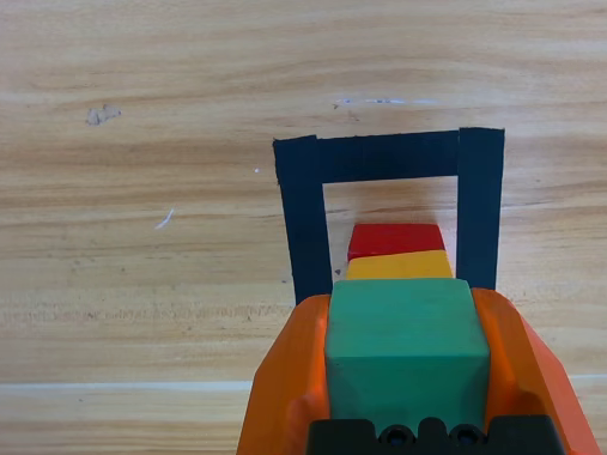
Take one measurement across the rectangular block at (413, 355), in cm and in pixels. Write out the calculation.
True size ≈ 3.9 cm
Opposite edges: (326, 358), (488, 353)
Apparent size = √((488 − 326)² + (358 − 353)²) = 162 px
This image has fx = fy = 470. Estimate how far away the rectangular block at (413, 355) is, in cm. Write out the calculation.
Depth = focal length × true size ÷ apparent size = 470 × 3.9 ÷ 162 = 11.3 cm
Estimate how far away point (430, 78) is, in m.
0.198
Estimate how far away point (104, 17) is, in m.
0.194
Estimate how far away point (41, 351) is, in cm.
26.5
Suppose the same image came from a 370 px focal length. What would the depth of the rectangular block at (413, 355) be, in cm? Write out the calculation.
Depth = focal length × true size ÷ apparent size = 370 × 3.9 ÷ 162 = 8.9 cm
